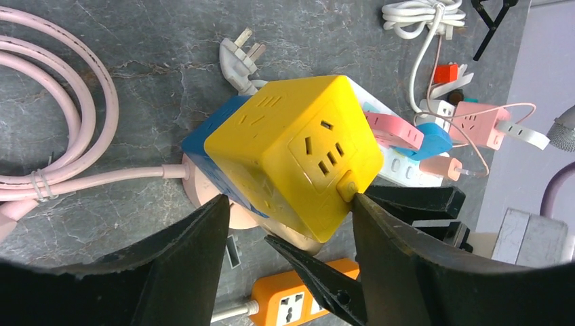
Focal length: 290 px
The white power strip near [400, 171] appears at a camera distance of 39.8 centimetres.
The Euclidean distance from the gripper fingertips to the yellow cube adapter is 4.0 centimetres.
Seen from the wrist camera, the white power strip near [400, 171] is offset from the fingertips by 15.0 centimetres right.
